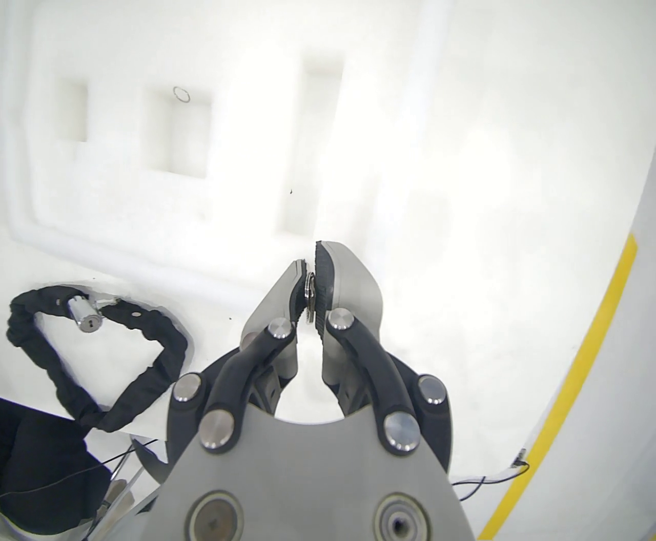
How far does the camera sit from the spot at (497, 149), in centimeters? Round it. 19 cm
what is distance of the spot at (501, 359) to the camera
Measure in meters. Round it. 0.25 m
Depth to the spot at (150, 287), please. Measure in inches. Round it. 10 in
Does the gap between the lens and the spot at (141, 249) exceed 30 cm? no
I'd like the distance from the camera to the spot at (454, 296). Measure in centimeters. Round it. 23 cm
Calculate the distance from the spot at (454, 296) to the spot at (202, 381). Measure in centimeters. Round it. 23 cm
